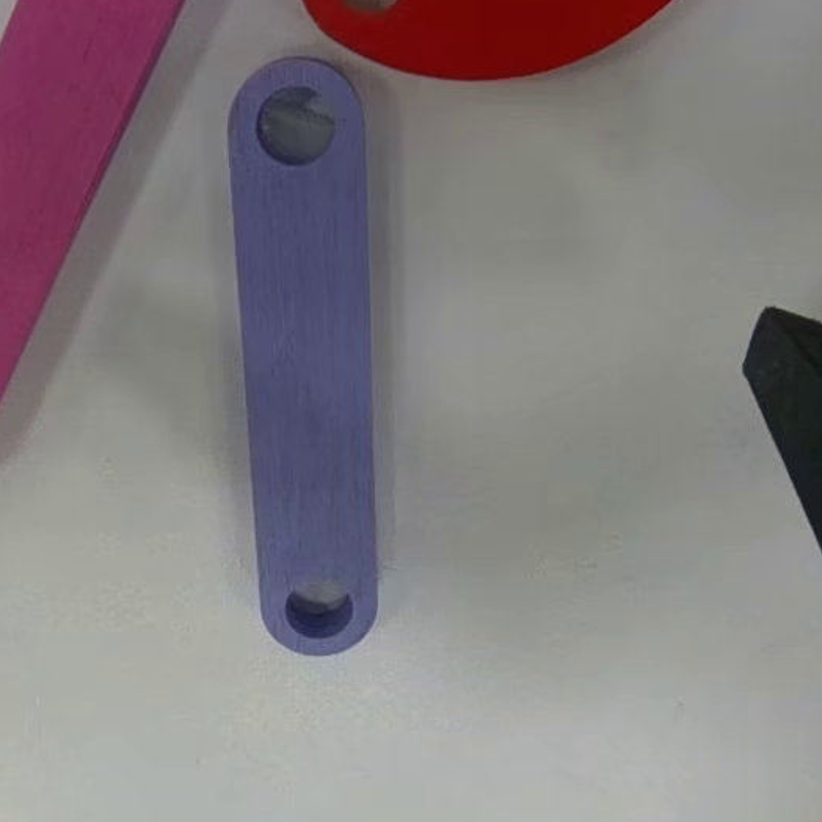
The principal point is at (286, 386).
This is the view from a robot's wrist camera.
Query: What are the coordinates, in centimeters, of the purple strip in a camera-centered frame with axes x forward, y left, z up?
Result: (14.3, -0.2, 0.3)
